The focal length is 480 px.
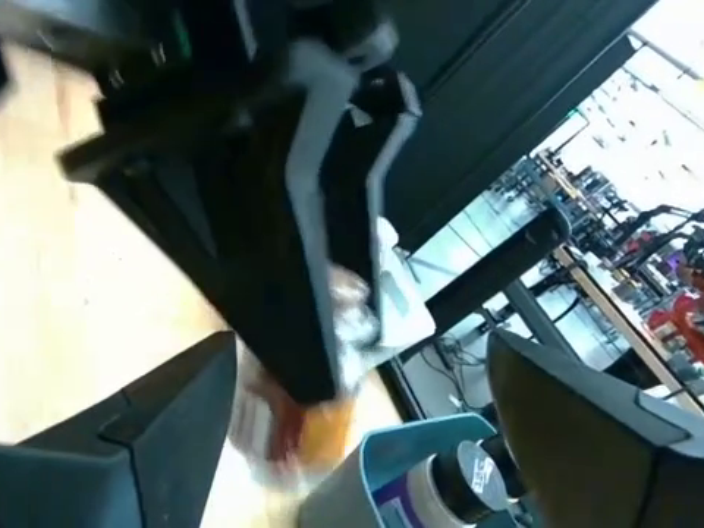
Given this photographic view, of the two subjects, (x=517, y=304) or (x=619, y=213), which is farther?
(x=619, y=213)

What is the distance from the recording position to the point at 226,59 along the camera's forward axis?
8.2 cm

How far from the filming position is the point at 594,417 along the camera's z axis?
70mm

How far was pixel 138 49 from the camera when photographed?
8.0 cm

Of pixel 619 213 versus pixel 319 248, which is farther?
pixel 619 213

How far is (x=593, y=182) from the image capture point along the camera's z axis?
3.764 meters

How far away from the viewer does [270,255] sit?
0.105m

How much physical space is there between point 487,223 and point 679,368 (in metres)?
2.219

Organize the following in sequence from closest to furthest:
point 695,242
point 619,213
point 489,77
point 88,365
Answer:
1. point 88,365
2. point 489,77
3. point 695,242
4. point 619,213

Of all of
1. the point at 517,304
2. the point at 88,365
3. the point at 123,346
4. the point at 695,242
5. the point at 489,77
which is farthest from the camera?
the point at 695,242

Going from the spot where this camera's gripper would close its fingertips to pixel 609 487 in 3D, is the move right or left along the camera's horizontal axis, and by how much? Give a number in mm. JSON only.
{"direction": "right", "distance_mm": 34}

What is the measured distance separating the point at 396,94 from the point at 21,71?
1.359 feet

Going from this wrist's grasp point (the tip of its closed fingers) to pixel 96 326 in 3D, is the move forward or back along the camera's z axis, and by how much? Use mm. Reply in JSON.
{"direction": "forward", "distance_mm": 191}

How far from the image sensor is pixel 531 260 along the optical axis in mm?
1638

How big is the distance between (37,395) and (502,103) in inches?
66.98

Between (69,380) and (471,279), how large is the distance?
61.92 inches

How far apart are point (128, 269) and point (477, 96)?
1481mm

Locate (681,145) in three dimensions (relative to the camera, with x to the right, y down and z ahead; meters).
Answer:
(2.307, -0.831, 3.524)

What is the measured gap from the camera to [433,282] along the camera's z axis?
3.204m

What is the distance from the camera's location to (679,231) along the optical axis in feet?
9.756

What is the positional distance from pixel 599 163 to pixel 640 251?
103.7cm

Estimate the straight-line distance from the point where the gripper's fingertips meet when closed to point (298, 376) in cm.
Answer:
1.7

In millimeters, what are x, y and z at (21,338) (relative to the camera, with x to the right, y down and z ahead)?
(-192, 43, 260)

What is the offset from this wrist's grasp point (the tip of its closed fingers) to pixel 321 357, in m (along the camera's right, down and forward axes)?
(-0.009, 0.003, 0.002)

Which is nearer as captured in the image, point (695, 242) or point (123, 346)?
point (123, 346)

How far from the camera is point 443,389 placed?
7.920 feet

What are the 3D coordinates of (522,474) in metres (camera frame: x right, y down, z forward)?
(0.031, 0.039, 0.090)
